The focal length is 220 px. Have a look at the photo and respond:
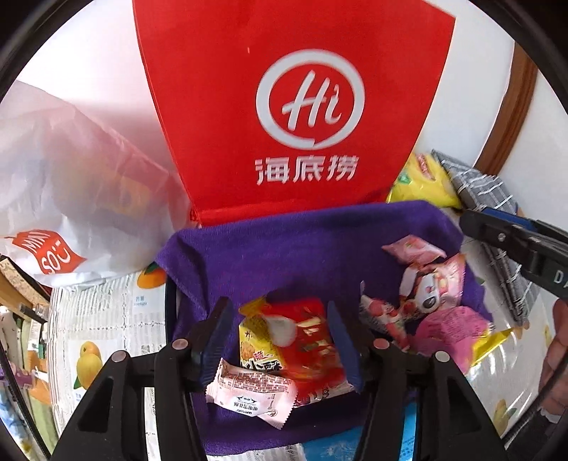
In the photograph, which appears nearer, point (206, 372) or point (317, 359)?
point (206, 372)

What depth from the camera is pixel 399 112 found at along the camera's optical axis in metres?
0.140

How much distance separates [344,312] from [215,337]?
6.1 cm

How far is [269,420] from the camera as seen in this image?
5.47 inches

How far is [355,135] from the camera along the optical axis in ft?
0.527

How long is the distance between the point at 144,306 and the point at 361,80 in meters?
0.294

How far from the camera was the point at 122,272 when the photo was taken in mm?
203

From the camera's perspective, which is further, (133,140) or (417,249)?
(133,140)

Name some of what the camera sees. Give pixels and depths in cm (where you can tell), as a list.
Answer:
- pink wafer packet (254, 390): 13.7 cm
- white plastic bag (71, 199)
- fruit-print tablecloth (107, 326): 18.4 cm
- purple cloth (305, 255): 23.6 cm

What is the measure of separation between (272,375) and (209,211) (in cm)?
16.3

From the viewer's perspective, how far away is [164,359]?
0.064 metres

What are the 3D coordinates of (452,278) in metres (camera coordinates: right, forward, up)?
(0.177, 0.171, -0.033)

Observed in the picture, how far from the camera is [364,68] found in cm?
10.9

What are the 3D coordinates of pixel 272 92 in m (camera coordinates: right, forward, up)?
(-0.005, 0.123, 0.106)

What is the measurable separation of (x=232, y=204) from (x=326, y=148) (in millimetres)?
105

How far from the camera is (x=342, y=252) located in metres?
0.239

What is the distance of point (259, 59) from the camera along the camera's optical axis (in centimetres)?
10.0

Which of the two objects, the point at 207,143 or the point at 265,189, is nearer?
the point at 207,143
